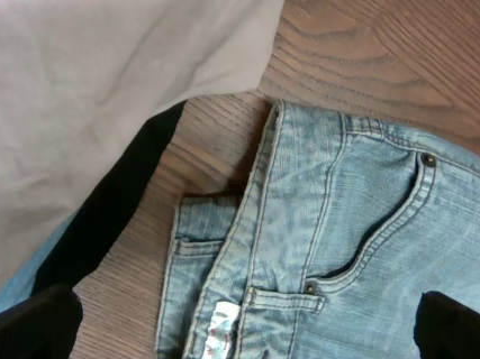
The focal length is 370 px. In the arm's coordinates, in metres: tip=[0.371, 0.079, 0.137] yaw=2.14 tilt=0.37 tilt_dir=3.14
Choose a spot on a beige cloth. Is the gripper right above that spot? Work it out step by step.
Beige cloth: pixel (34, 85)
Spot straight below the gripper: (201, 198)
Error right in the picture: about -0.082 m
Error up in the picture: about 0.063 m
Picture right, in the arm's axes = (cos(yaw), sin(yaw)) = (cos(2.14), sin(2.14)) = (-0.539, 0.842)
Picture up, in the arm's axes = (-sin(yaw), cos(yaw)) = (-0.842, -0.539)
Move = error right * picture right + error up * picture up = -0.082 * (-0.539, 0.842) + 0.063 * (-0.842, -0.539) = (-0.009, -0.103) m
New position = tip + move = (0.371, 0.079) + (-0.009, -0.103) = (0.362, -0.024) m
Distance to move = sqrt((-0.009)^2 + (-0.103)^2) = 0.103 m
Lined up (within 0.02 m)? 0.103 >= 0.02, so no
